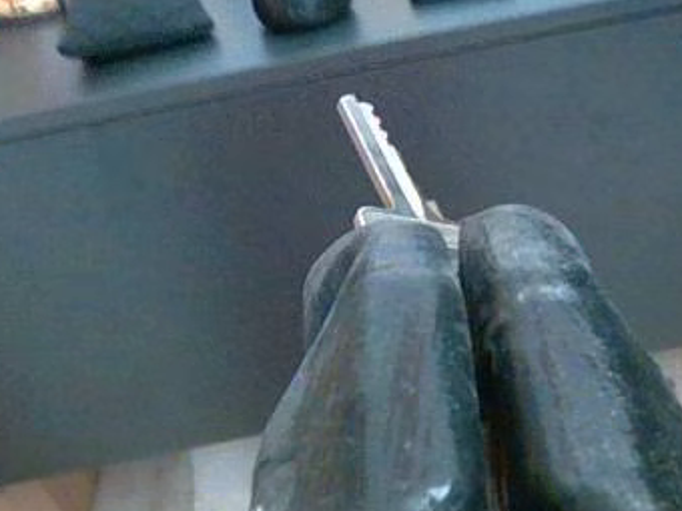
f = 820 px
Can you estimate how far the single key located at x=376, y=157 is from point x=360, y=283? (in inches) 1.8in
Can you estimate how far point x=67, y=67 is from point x=253, y=143? (in inches) 6.0in
Can you estimate how far point x=9, y=61 is from point x=380, y=17? (in inches) 11.3in
Can you estimate how far point x=670, y=67 is from point x=61, y=493? (in inches) 30.2in
Camera-to-point x=9, y=61 range? (in inches) 25.4in
